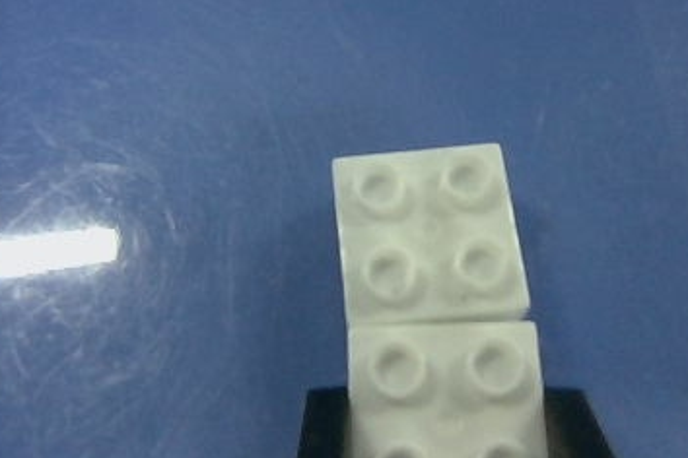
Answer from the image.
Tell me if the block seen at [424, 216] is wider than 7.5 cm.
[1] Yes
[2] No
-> 2
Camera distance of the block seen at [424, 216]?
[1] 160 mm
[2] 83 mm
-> 1
